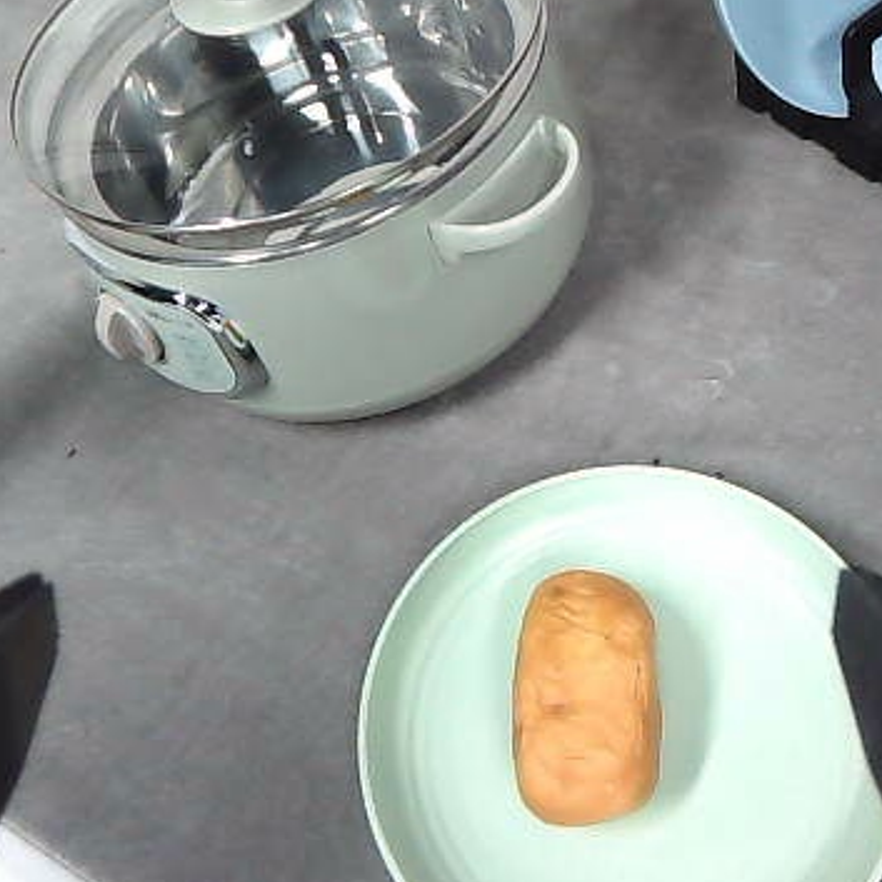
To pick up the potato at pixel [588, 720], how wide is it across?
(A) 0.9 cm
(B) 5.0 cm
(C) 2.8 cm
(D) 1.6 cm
B
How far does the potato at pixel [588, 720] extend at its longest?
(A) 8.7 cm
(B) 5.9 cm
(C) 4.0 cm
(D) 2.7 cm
A
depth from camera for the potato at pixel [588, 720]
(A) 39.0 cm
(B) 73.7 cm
A
